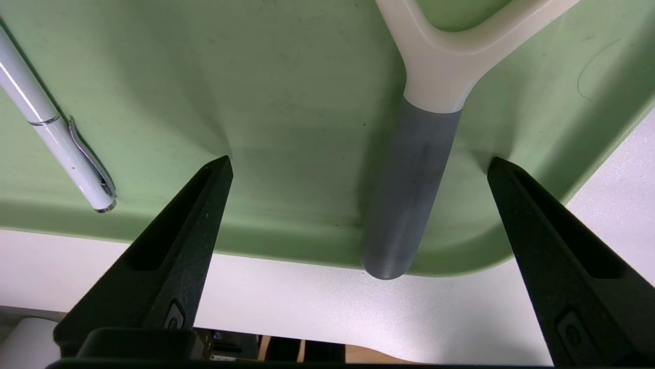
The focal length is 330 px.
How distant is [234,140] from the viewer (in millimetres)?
121

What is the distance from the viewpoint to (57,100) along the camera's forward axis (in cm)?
11.3

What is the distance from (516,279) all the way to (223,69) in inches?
6.96

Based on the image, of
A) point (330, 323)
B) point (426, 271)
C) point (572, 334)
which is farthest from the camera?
point (330, 323)

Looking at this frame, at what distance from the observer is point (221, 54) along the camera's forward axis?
0.327ft

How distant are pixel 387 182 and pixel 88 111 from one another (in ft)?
0.353

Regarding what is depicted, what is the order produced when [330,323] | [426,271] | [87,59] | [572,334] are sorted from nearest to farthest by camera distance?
[572,334], [87,59], [426,271], [330,323]

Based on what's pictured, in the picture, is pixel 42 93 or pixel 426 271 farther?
pixel 426 271

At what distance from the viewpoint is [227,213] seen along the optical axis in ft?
0.489

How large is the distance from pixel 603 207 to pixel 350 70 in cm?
12.2

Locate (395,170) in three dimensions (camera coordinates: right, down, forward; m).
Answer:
(0.022, -0.006, 0.113)

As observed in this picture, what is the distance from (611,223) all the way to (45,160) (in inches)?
9.43

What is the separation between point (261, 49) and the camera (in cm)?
9.8

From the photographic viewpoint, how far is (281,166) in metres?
0.128

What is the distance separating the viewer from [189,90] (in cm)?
10.8

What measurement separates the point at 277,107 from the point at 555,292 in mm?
97

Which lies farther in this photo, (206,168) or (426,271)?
(426,271)

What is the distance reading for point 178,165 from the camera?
13.0 centimetres

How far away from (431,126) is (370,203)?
49mm

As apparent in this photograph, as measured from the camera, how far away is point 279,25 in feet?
0.306

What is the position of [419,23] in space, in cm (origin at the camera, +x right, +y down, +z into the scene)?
(2.3, -4.2, 8.5)

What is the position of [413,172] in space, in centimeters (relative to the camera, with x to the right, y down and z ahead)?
(2.7, -0.5, 11.0)
